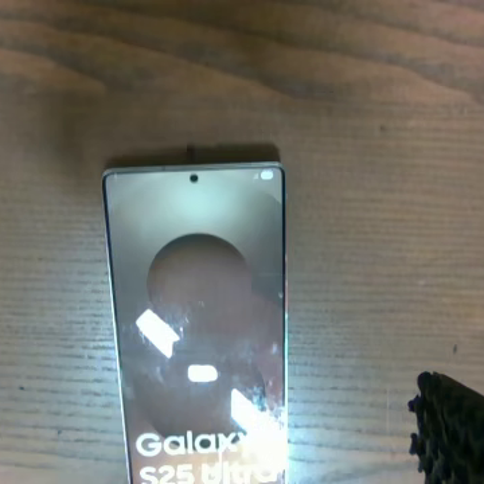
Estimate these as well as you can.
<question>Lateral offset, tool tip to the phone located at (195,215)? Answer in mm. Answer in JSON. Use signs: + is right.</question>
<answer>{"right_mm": -6}</answer>
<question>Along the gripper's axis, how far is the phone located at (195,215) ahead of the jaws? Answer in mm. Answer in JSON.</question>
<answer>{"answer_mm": 102}</answer>
